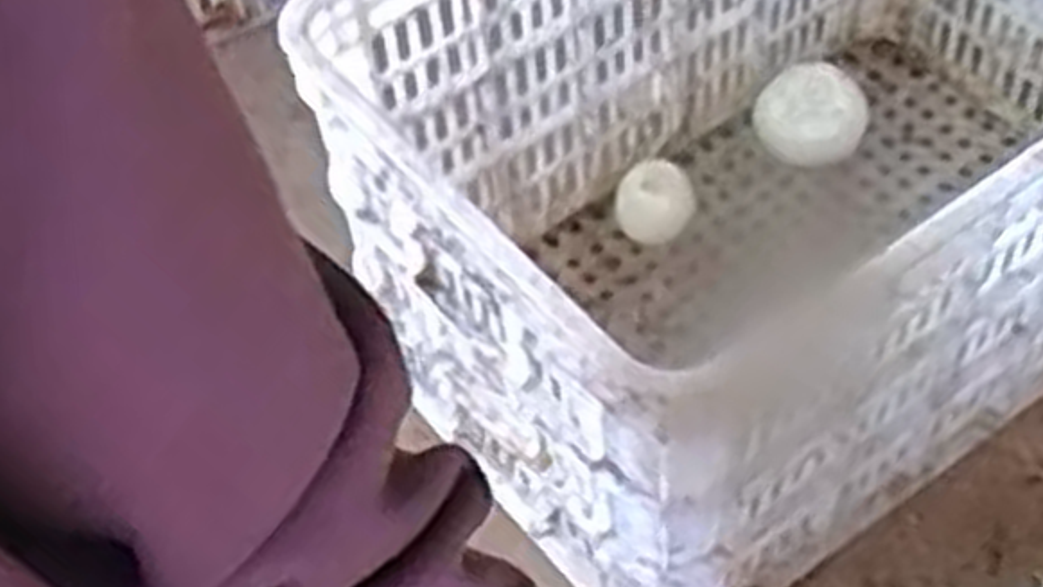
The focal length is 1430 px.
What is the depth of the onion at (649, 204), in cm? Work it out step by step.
Opposite edges: (653, 158), (653, 249)
Real size: about 6.5 cm
Apparent size = 249 - 158 = 91 px
Distance = focal length * real size / apparent size = 1430 * 6.5 / 91 = 102.1 cm
